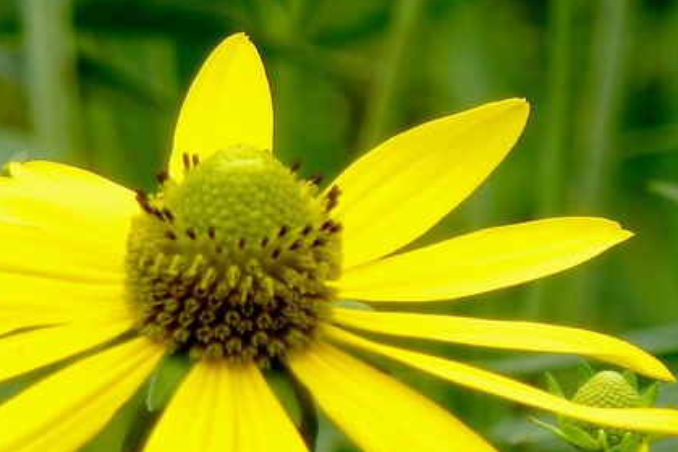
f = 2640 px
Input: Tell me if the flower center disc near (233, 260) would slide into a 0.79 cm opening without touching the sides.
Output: No.
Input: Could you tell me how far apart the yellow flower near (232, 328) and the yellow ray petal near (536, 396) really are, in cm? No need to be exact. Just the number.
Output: 3
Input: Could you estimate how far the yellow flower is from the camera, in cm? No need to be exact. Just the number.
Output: 25
